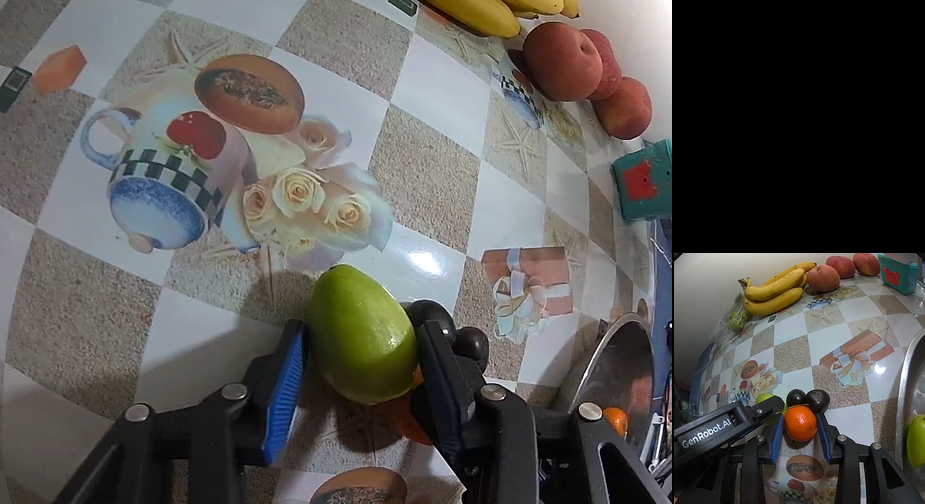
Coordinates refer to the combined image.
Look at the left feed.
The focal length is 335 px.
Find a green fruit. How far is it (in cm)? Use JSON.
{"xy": [362, 342], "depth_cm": 10.5}
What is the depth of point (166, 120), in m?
0.118
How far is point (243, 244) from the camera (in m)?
0.127
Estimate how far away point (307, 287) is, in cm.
13.5
